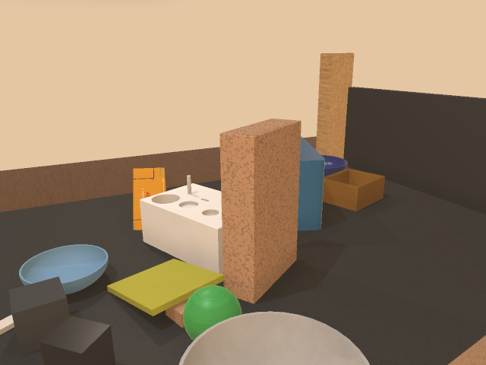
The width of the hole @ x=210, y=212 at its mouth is 2.3 centimeters.
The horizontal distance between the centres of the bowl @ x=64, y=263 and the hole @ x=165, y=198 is 15.7 centimeters.
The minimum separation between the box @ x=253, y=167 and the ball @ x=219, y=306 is 4.3 centimeters.
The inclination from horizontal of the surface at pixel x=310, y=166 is 90°.
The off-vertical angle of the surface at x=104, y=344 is 0°.
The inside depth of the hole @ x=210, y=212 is 0.7 centimeters.
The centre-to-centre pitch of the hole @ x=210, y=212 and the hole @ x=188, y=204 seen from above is 4.6 centimeters.
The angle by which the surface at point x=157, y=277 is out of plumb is 80°.
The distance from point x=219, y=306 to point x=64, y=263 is 26.9 centimeters.
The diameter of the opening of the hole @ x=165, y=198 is 4.2 centimeters.
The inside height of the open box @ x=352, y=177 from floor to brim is 3.9 centimeters.
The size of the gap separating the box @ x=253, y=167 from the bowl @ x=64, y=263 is 14.7 centimeters.
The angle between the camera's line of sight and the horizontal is 17°.
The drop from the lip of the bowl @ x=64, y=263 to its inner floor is 2.3 centimeters.
